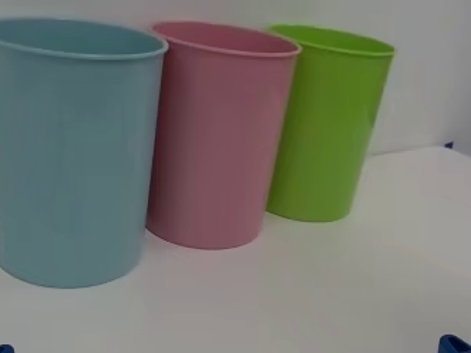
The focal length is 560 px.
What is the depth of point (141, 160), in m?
0.52
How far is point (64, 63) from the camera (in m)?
0.43
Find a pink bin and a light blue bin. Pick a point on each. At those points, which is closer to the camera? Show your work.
Pink bin: pixel (221, 108), depth ~ 55.3 cm
Light blue bin: pixel (71, 128), depth ~ 45.9 cm
Depths: 45.9 < 55.3
Answer: light blue bin
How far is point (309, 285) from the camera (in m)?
0.59
